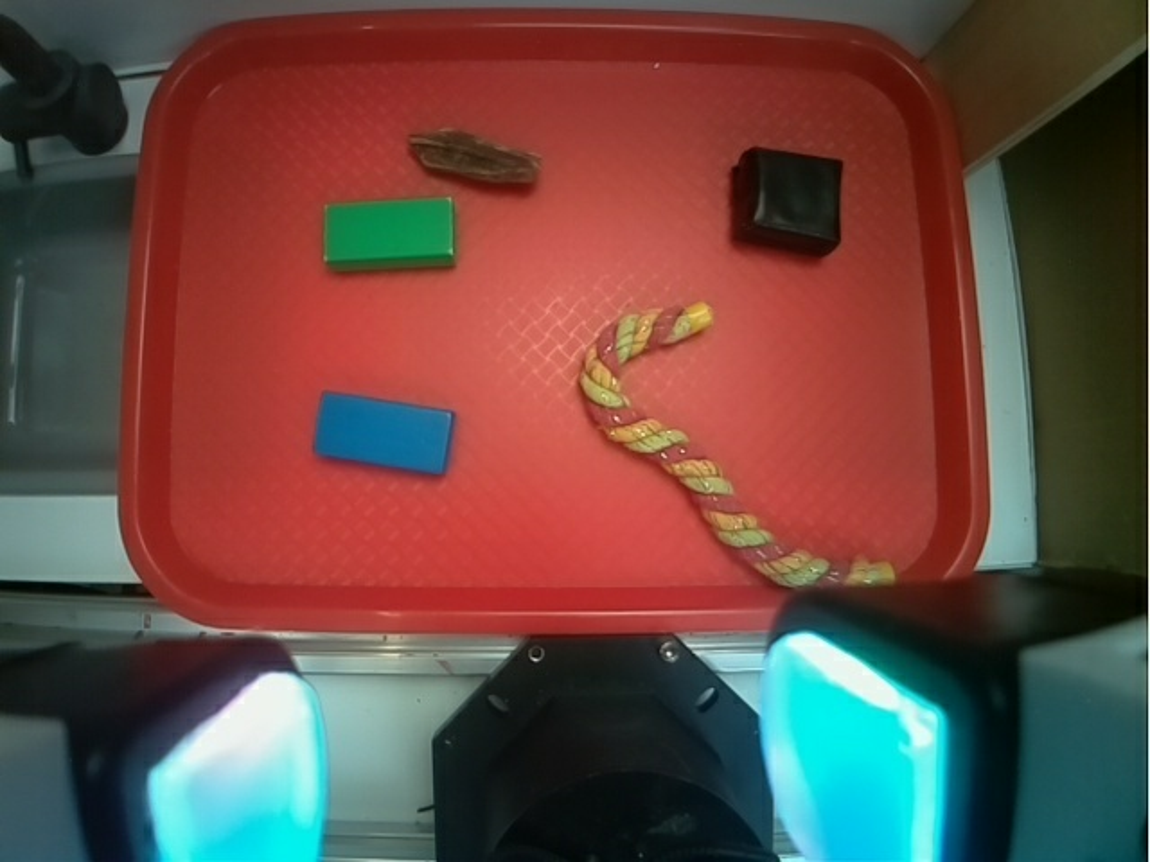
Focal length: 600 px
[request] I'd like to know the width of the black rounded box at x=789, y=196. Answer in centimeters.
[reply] 4.7 centimeters.
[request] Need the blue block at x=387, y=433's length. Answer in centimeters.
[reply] 5.9 centimeters.
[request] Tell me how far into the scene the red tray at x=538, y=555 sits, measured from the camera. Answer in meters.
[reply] 0.261 meters.
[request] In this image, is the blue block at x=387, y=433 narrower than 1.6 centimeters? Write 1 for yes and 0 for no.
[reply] 0
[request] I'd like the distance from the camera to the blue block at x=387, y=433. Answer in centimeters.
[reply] 25.7 centimeters.
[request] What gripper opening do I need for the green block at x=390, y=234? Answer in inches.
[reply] 1.2 inches.
